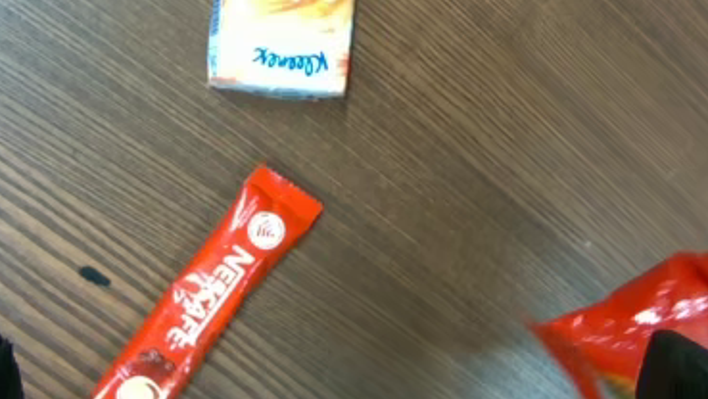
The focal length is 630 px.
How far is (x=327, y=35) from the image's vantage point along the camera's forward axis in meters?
0.237

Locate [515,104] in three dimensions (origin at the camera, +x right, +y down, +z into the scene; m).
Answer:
(0.076, -0.046, 0.297)

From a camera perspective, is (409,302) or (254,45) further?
(409,302)

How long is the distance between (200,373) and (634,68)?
25.4 cm

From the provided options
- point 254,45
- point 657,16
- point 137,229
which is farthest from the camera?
point 657,16

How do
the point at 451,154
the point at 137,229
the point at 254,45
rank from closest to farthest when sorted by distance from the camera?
the point at 254,45 → the point at 137,229 → the point at 451,154

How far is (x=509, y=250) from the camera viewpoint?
30.7 centimetres

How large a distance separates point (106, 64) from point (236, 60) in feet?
0.182

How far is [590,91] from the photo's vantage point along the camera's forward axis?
30.9 centimetres

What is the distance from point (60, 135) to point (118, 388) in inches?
4.07

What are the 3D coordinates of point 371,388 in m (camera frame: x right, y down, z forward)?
(0.007, 0.086, 0.295)

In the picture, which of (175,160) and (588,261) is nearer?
(175,160)

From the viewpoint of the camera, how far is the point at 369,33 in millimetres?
270

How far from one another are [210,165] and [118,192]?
0.125 feet

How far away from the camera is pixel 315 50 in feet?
0.775

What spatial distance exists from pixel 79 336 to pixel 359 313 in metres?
0.119

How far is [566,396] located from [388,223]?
0.135 metres

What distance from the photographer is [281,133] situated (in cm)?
26.5

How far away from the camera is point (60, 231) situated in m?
0.244

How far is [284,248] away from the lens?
0.869 feet

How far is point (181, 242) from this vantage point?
0.850ft

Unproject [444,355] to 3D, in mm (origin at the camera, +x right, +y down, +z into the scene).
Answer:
(42, 73, 304)

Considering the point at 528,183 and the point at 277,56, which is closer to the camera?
the point at 277,56
